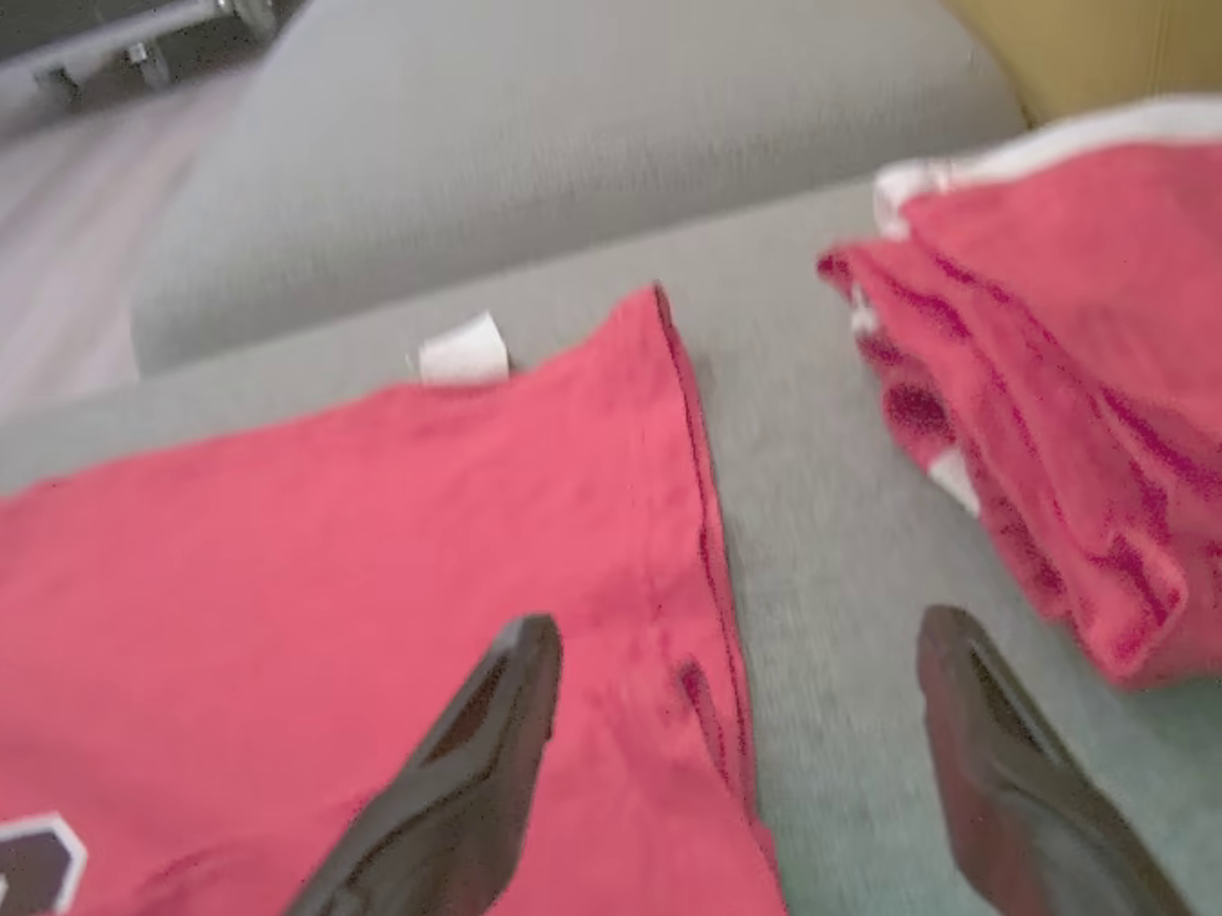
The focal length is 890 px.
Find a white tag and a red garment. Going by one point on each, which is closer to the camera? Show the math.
White tag: pixel (462, 357), depth ≈ 27.8 cm
Red garment: pixel (76, 697), depth ≈ 20.4 cm
Comparison: 20.4 < 27.8
Closer: red garment
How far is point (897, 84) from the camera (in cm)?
49.1
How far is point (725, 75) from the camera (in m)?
0.500
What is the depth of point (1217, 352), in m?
0.166
